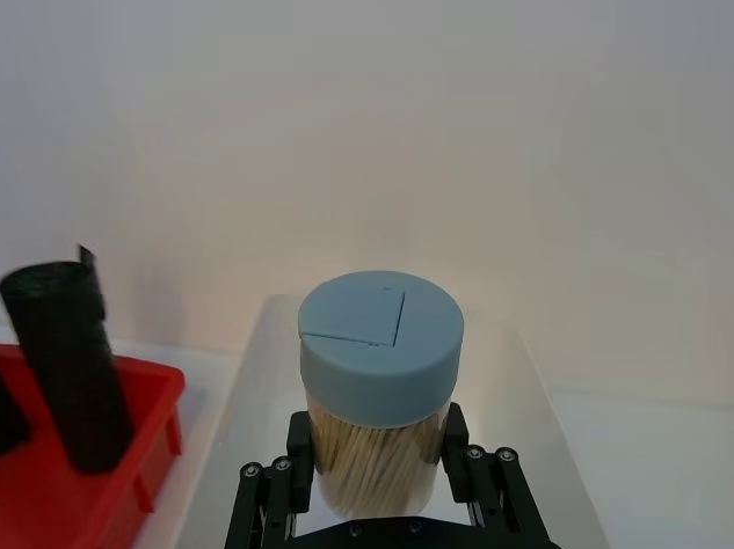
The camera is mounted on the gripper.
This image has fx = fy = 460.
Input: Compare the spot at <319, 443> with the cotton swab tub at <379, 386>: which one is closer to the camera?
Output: The cotton swab tub at <379, 386>.
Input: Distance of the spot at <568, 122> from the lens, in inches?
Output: 12.4 inches.
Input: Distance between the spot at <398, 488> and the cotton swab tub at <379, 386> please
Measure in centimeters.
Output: 4.6 centimeters.
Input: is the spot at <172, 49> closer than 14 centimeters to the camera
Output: No.
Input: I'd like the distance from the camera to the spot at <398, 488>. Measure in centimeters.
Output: 13.4 centimeters.
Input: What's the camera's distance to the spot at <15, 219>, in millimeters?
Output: 385 millimeters.
